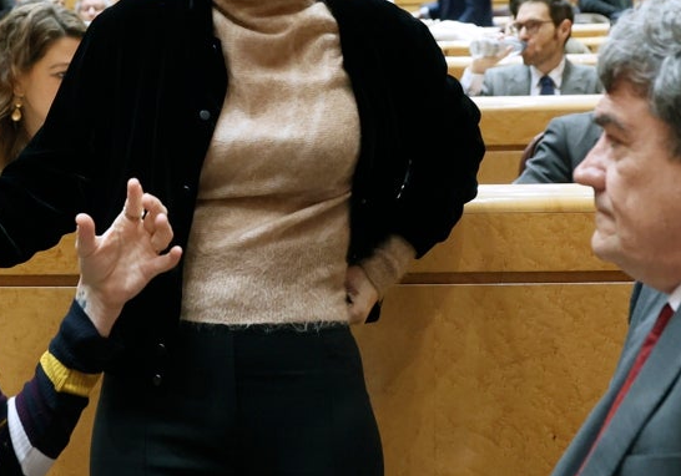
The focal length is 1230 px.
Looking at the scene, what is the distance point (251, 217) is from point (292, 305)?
0.11 meters

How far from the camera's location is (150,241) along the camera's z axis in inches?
51.2

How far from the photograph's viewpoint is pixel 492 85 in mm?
4452

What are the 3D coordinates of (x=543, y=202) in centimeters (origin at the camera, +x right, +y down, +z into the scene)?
(29, -5, 176)

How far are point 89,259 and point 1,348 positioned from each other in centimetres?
56

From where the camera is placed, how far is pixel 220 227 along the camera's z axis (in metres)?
1.43

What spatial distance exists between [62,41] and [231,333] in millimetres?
1273

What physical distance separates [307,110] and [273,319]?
0.83 feet

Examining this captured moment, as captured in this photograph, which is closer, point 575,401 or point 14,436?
point 14,436

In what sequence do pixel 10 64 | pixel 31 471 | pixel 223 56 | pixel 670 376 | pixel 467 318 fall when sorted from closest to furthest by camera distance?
1. pixel 670 376
2. pixel 31 471
3. pixel 223 56
4. pixel 467 318
5. pixel 10 64

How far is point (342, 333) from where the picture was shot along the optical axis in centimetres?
144

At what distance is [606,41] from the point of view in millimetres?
1166

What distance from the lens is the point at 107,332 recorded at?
4.22ft

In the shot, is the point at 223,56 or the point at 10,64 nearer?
the point at 223,56

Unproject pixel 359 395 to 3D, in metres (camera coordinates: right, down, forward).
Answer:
(0.02, 0.18, 1.43)

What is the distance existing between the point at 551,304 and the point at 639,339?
0.53 meters

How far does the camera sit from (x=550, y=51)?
4.26 metres

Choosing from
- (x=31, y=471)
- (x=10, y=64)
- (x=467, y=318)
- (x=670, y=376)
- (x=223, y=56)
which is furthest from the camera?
(x=10, y=64)

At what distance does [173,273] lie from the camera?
4.56 ft

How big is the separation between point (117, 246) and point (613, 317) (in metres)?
0.79

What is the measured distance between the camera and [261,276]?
4.61ft

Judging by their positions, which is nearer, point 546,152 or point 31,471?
point 31,471

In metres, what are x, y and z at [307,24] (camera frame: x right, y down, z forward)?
(-0.04, -0.26, 1.50)
